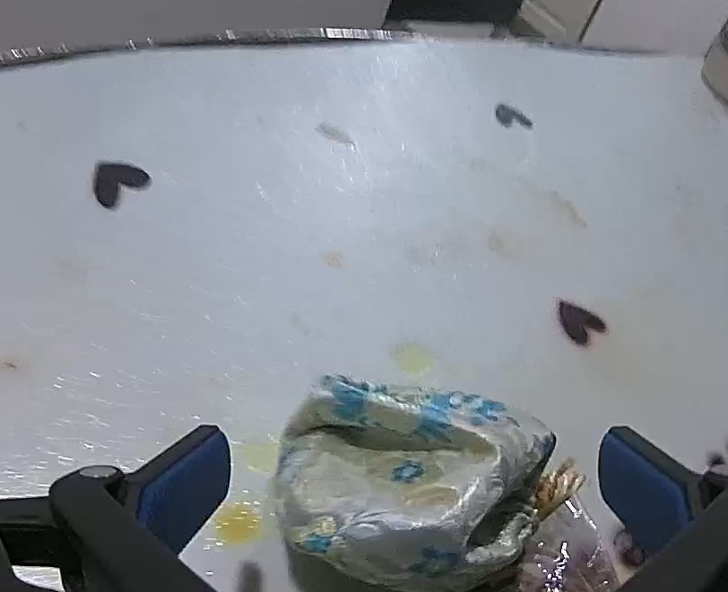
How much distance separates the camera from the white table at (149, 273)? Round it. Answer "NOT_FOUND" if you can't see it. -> 0.26 meters
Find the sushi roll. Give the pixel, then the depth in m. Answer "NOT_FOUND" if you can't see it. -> NOT_FOUND
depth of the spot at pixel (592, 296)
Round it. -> 0.33 meters
